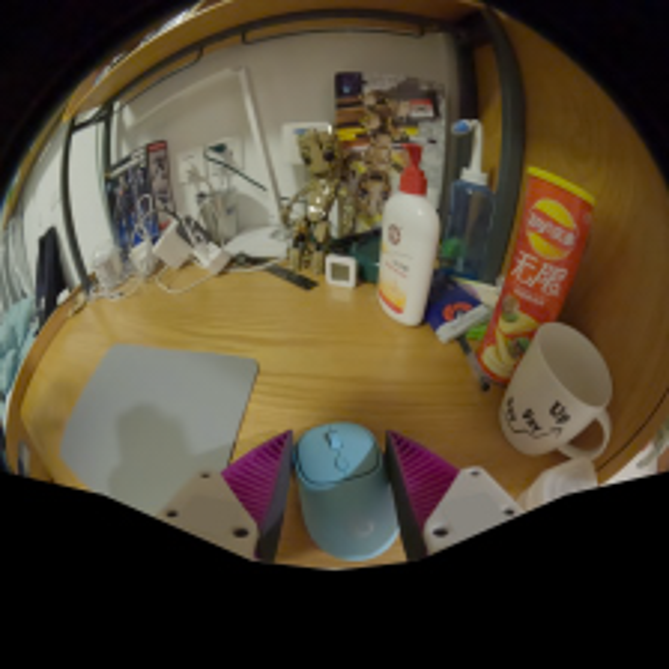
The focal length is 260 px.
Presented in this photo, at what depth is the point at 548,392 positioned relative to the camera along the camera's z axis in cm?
13.0

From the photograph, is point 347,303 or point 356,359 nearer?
point 356,359

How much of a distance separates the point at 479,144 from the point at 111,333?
0.626 metres

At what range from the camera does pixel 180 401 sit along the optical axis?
0.221 meters

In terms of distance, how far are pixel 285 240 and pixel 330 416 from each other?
35.1 cm

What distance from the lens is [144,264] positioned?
0.428 meters

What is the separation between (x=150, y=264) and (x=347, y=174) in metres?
0.440

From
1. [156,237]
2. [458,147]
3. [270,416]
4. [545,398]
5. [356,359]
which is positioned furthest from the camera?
[156,237]

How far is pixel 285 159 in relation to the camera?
399 mm

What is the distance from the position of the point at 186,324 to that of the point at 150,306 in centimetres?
12.0

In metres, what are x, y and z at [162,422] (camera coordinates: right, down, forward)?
(-0.167, 0.086, 0.201)

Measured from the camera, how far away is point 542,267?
0.491 ft

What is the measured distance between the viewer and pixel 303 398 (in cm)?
23.1

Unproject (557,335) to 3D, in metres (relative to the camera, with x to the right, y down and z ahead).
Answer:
(0.194, 0.002, 0.165)

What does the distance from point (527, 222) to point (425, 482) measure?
19.6 centimetres

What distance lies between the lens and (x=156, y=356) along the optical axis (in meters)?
0.269

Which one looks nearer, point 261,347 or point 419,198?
point 419,198

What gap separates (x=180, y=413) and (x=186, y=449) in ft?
0.136

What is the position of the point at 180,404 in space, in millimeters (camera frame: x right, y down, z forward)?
(-153, 70, 219)

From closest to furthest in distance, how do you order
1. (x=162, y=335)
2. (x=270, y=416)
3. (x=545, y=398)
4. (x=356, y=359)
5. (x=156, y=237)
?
1. (x=545, y=398)
2. (x=270, y=416)
3. (x=356, y=359)
4. (x=162, y=335)
5. (x=156, y=237)

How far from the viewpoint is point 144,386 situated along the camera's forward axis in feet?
0.764

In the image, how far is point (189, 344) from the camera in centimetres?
28.6
